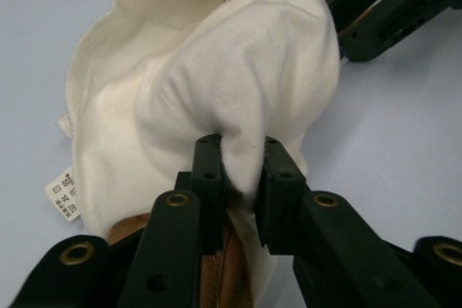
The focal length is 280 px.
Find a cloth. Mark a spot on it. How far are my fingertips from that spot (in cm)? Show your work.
Where the fingertips would meet: at (240, 159), depth ≈ 11.2 cm
Cloth: at (191, 68), depth ≈ 9.9 cm
Forward = object depth − fingertip depth = 9.9 − 11.2 = -1.3 cm
Right of the fingertips ≈ -1.8 cm
Down from the fingertips ≈ -3.2 cm
Straight-line distance = √(forward² + right² + down²) = √((-1.3)² + (-1.8)² + (-3.2)²) = 3.9 cm
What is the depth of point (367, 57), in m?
0.141
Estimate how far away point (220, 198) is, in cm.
7.7
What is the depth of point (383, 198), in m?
0.114
